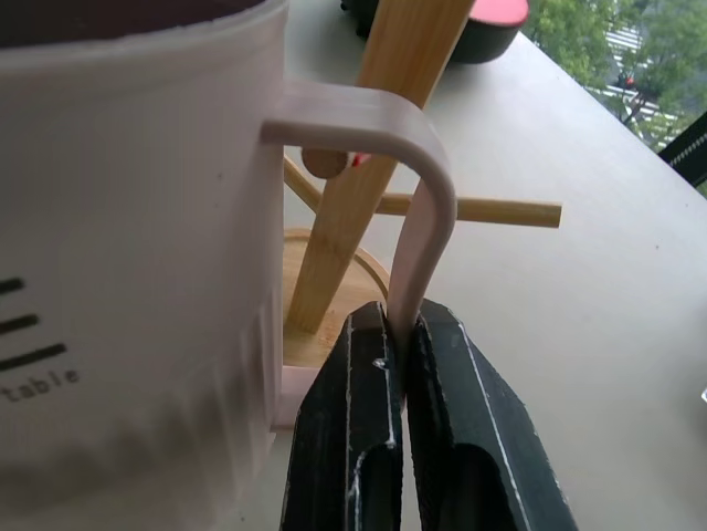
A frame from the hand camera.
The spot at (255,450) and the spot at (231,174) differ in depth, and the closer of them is the spot at (231,174).
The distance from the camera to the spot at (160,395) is 0.08 m.
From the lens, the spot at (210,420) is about 0.09 m away.
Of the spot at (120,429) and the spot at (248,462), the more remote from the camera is the spot at (248,462).
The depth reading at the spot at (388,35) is 0.11 m.
